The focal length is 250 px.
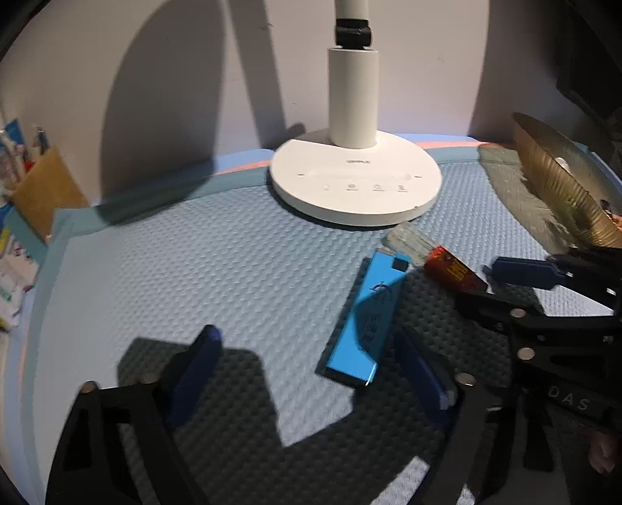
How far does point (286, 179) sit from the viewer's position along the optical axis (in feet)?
0.620

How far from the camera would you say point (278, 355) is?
0.395 ft

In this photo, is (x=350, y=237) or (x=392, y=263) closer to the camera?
(x=392, y=263)

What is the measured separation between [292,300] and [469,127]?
380 mm

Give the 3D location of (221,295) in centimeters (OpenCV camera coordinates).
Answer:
(-5.6, 2.7, 14.3)

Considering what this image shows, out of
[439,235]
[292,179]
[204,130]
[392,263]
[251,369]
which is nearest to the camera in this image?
[251,369]

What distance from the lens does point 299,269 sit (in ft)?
0.506

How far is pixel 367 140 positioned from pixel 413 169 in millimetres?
53

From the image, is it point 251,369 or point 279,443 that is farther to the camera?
point 251,369

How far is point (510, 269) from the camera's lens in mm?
124

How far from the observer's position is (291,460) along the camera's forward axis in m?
0.085

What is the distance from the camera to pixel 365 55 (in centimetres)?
14.9

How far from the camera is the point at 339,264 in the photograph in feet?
0.507

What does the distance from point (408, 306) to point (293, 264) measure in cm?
7.6

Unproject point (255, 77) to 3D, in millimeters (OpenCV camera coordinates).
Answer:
(-59, -190, 210)

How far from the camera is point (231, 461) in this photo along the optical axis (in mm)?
83

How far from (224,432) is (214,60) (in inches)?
12.26

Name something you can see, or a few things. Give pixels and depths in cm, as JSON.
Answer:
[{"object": "blue lighter", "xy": [363, 321], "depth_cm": 11.9}]
